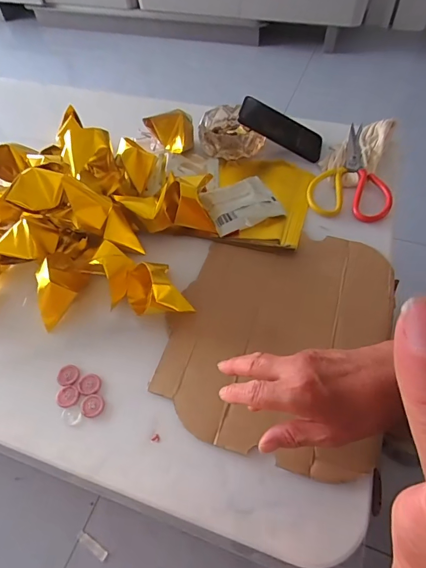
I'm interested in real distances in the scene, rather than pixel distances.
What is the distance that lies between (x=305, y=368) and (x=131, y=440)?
211 millimetres

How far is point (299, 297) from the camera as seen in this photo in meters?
0.527

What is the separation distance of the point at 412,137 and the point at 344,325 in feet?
4.660

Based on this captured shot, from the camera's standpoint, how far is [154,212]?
533 mm

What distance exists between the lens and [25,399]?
1.388 feet

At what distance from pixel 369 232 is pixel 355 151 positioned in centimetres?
16.3

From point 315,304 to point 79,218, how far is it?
13.25 inches

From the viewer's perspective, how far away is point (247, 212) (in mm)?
557

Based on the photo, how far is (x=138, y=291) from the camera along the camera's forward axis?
496 millimetres

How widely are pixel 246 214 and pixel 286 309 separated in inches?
5.91

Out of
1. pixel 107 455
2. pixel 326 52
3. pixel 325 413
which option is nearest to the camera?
pixel 325 413

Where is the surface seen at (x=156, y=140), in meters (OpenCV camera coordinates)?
(-0.104, -0.265, 0.692)

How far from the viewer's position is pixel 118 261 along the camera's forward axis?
0.478 meters

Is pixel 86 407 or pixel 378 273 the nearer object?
pixel 86 407

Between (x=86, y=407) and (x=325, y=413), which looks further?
(x=86, y=407)

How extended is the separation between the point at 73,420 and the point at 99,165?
0.380 m

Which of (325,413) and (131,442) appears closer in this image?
(325,413)

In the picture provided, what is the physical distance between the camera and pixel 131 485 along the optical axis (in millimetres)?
366

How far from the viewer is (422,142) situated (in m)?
1.561

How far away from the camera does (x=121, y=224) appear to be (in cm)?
53.3

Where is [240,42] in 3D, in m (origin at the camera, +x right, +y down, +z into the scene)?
(0.149, -1.291, 2.007)

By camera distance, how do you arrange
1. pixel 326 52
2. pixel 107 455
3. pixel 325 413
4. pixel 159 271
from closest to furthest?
pixel 325 413 → pixel 107 455 → pixel 159 271 → pixel 326 52

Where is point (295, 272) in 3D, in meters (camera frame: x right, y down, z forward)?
(0.116, -0.016, 0.526)
